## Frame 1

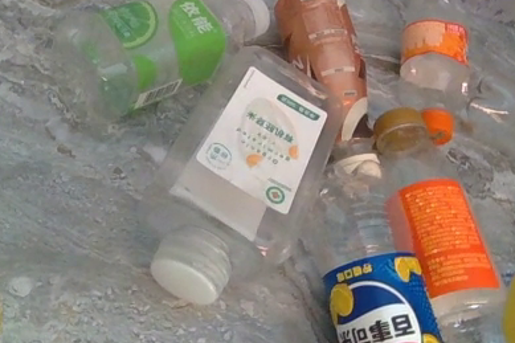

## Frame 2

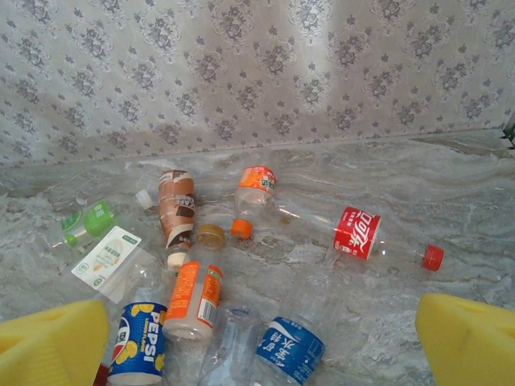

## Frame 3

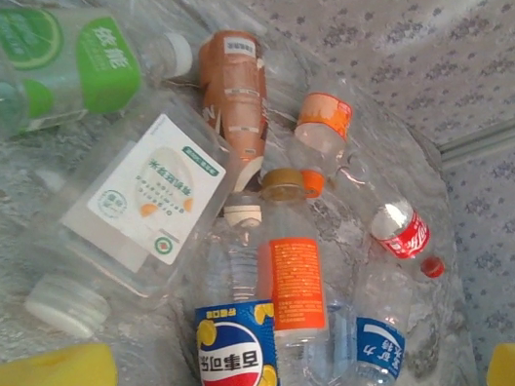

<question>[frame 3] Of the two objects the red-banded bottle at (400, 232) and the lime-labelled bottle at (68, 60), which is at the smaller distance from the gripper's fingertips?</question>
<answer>lime-labelled bottle</answer>
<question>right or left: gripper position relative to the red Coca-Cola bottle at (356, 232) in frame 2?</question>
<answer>left</answer>
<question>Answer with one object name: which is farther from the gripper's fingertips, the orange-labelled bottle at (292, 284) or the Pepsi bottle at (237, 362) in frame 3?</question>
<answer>orange-labelled bottle</answer>
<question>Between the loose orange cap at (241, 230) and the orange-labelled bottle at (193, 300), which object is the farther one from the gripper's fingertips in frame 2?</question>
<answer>loose orange cap</answer>
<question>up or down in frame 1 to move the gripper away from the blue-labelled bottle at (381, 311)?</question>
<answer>up</answer>
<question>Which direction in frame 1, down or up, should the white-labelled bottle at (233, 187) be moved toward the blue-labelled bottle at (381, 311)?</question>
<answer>down</answer>
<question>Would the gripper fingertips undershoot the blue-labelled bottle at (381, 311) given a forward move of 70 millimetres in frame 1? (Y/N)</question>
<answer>Y</answer>
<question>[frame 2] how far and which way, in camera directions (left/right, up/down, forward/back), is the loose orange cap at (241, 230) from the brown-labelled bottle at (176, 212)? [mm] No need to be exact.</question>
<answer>right by 99, down by 26 and back by 14</answer>
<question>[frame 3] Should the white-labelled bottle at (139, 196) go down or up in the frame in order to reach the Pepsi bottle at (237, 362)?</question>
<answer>down</answer>
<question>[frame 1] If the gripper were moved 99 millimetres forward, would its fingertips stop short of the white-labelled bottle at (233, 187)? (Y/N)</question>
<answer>Y</answer>
